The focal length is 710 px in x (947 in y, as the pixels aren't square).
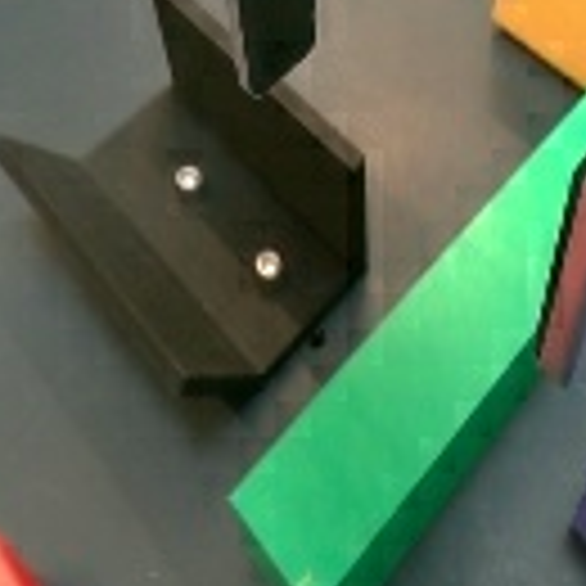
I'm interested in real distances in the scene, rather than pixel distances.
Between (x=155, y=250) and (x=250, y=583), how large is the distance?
110 mm

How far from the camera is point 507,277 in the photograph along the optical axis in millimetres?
228

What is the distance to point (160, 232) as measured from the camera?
293mm

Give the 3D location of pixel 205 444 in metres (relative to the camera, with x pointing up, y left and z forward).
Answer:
(-0.041, 0.031, 0.255)

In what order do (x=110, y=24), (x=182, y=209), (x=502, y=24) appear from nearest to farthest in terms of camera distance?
(x=182, y=209)
(x=502, y=24)
(x=110, y=24)

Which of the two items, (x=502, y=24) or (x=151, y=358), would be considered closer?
(x=151, y=358)

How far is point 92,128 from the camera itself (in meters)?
0.335

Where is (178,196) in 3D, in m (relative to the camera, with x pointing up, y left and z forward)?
(0.030, 0.047, 0.300)

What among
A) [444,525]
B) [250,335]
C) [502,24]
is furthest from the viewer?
[502,24]

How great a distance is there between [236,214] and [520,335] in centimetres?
12.6

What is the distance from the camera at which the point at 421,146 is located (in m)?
0.308

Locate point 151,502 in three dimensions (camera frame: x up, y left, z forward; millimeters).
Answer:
(-55, 48, 248)

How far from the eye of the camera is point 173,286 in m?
0.271

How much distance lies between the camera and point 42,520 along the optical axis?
0.249 metres

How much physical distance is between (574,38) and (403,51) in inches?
3.13

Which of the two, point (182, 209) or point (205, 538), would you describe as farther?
point (182, 209)

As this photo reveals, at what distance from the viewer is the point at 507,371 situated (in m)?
0.215

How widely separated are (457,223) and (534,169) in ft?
0.149

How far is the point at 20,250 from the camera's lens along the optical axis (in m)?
0.306

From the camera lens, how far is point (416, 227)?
28.8cm

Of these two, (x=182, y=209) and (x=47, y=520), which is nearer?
(x=47, y=520)

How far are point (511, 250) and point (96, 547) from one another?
0.522 feet

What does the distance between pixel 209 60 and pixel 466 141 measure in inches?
4.43
